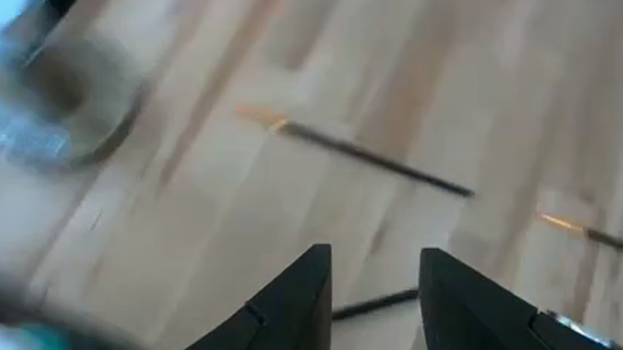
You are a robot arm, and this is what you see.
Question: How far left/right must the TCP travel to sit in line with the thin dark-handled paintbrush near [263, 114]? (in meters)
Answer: left: 0.059 meters

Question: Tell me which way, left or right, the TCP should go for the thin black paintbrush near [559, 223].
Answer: right

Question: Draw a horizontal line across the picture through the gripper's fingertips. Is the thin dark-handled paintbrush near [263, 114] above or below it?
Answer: above

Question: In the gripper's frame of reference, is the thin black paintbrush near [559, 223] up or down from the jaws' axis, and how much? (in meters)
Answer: down: 0.066 meters

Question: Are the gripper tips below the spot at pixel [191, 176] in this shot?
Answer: yes

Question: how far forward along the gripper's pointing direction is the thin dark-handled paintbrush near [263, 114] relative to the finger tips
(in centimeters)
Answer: 23.1 centimeters

